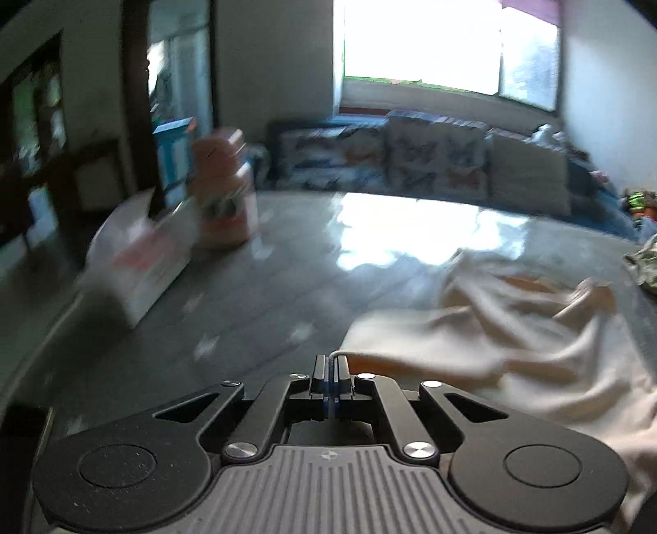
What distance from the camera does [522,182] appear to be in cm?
150.3

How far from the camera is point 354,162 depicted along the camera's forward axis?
1.58 metres

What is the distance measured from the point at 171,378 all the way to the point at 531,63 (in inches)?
127.26

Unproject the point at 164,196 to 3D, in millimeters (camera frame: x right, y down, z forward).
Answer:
(-1531, -845, 2400)

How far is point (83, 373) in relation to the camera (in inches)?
8.25

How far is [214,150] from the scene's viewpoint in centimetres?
32.0

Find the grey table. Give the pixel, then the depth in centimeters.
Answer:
[267,296], 30.9 centimeters

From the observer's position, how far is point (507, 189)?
5.050 ft

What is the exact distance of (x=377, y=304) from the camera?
0.988 feet

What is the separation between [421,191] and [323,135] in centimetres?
63.2

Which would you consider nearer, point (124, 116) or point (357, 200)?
point (357, 200)

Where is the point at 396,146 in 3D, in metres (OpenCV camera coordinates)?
(0.360, -0.799, 1.556)

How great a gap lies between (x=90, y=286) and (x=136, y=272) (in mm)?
60

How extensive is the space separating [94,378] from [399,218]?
465 millimetres

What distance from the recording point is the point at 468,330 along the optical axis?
0.26 meters

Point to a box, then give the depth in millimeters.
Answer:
[140,263], 271 millimeters

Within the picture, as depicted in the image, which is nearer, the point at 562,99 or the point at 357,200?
the point at 357,200

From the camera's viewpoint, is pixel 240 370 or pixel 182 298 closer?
pixel 240 370

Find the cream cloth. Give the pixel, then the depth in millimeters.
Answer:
[513, 329], 268 millimeters

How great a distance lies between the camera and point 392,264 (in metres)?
0.36
